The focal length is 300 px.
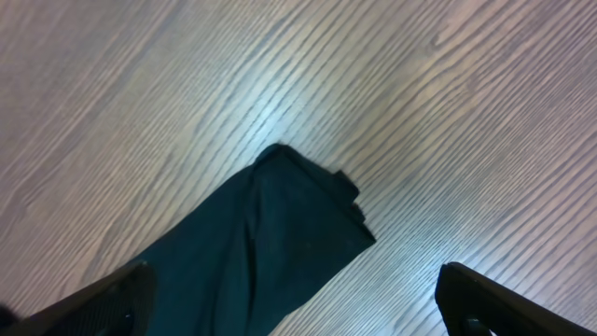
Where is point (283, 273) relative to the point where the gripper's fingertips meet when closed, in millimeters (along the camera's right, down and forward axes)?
(-12, 70, 204)

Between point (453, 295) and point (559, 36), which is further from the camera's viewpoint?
point (559, 36)

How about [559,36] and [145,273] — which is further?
[559,36]

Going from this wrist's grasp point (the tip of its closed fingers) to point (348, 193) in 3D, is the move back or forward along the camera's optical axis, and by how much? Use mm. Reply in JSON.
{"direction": "forward", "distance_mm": 194}

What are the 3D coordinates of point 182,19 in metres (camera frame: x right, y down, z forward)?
(-0.109, -0.142, 0.289)

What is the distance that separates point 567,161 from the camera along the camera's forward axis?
0.28 metres

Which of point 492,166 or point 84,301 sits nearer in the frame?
point 84,301

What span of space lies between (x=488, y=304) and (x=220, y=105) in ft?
0.89

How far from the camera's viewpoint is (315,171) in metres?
0.29

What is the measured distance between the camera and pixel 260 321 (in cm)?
31.0

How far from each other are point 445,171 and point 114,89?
33.5 centimetres

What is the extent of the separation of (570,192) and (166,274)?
1.321ft

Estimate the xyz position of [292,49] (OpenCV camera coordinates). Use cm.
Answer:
(-0.3, -11.1, 28.4)

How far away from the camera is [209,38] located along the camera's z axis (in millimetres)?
290

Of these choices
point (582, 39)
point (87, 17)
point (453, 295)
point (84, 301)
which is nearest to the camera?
point (84, 301)

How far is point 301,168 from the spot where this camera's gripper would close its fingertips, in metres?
0.19

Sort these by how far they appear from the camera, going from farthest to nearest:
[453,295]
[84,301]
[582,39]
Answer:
[582,39] → [453,295] → [84,301]

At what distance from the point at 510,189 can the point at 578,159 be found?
0.210 feet

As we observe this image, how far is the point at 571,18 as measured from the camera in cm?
26.3

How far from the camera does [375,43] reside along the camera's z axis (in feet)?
0.91

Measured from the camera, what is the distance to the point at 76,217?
1.052 ft

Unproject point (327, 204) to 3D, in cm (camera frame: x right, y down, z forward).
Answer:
(3.0, 3.6, 28.7)

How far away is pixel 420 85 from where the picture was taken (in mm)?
279

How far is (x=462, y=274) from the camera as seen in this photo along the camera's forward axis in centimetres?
8.3

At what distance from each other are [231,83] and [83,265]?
0.26 metres

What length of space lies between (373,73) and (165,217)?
252 mm

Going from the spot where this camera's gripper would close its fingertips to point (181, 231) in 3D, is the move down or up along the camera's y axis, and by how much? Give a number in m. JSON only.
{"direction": "down", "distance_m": 0.032}
